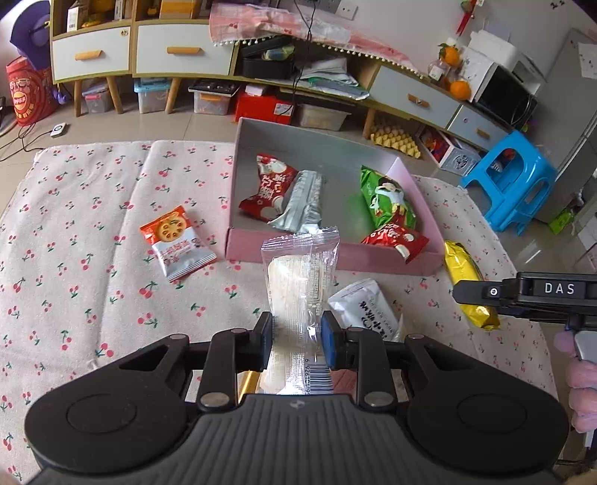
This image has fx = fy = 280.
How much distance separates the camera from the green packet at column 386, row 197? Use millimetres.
320
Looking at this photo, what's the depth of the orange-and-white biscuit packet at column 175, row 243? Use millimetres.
238
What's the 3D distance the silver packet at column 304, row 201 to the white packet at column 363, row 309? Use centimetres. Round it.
12
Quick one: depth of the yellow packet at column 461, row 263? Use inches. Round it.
8
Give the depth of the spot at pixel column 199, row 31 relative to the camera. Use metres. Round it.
0.67
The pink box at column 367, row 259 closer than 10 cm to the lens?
No
